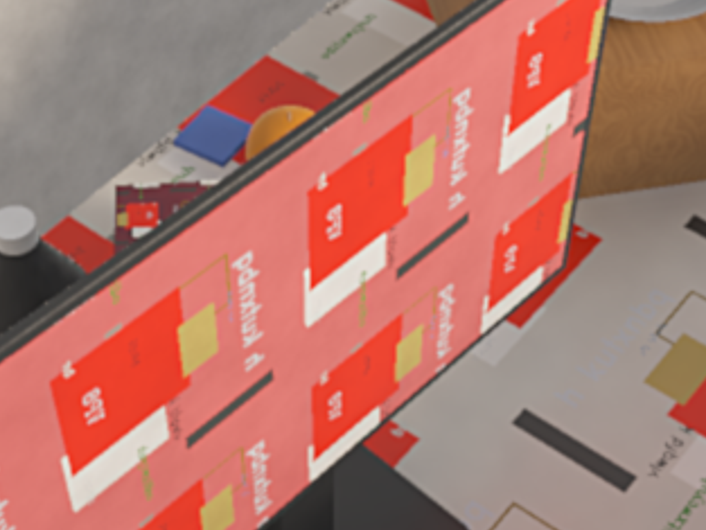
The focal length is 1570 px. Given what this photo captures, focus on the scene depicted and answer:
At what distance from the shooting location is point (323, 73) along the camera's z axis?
1.614 metres

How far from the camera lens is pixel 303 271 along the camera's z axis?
0.947 meters

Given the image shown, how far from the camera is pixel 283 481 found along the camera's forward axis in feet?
3.572

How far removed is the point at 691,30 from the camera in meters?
1.412

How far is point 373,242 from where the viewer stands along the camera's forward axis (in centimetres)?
99.5

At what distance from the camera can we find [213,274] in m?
0.872

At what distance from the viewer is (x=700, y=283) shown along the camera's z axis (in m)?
1.433

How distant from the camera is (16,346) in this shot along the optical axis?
0.773 metres
